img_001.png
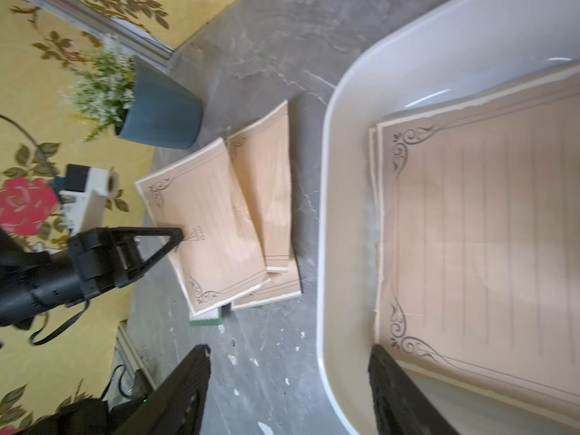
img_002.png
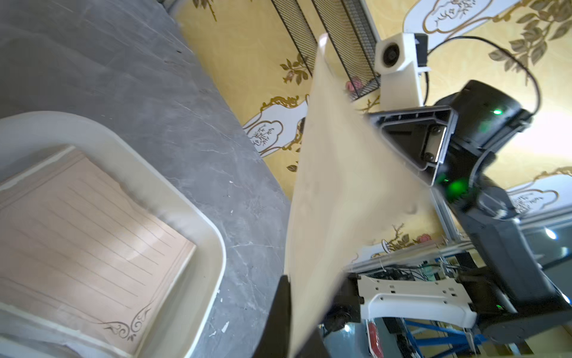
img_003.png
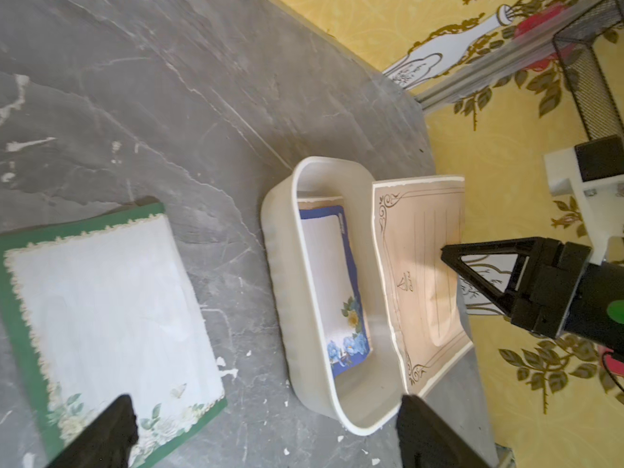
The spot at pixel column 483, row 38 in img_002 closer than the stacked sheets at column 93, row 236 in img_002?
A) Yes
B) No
B) No
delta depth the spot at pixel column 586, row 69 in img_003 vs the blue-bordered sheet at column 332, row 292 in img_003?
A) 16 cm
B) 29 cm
B) 29 cm
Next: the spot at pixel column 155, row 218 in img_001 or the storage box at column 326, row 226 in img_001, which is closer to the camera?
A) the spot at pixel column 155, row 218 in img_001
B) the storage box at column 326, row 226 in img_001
B) the storage box at column 326, row 226 in img_001
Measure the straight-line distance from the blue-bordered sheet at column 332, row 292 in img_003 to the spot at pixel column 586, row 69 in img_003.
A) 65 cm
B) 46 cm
A) 65 cm
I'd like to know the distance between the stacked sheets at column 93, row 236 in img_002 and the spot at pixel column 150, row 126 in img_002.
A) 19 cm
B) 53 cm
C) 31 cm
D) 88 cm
A) 19 cm
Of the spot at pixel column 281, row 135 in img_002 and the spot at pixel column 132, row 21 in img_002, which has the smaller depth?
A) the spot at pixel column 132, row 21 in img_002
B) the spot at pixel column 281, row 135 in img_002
A) the spot at pixel column 132, row 21 in img_002
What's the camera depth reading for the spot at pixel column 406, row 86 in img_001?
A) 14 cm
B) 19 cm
B) 19 cm
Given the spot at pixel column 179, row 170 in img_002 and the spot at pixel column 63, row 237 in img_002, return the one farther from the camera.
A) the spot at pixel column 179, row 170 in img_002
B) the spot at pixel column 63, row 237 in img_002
A) the spot at pixel column 179, row 170 in img_002
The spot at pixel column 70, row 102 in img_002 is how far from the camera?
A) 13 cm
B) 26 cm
B) 26 cm
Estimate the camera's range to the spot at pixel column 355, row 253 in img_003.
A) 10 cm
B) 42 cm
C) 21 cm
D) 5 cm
B) 42 cm
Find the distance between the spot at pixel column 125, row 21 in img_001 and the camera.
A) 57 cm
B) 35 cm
A) 57 cm
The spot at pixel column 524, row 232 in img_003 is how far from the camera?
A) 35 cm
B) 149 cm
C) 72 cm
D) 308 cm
C) 72 cm
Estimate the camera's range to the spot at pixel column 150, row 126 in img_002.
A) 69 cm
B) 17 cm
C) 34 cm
C) 34 cm
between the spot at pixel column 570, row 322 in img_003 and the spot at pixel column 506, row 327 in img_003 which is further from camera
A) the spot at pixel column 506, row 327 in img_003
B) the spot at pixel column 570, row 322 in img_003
A) the spot at pixel column 506, row 327 in img_003
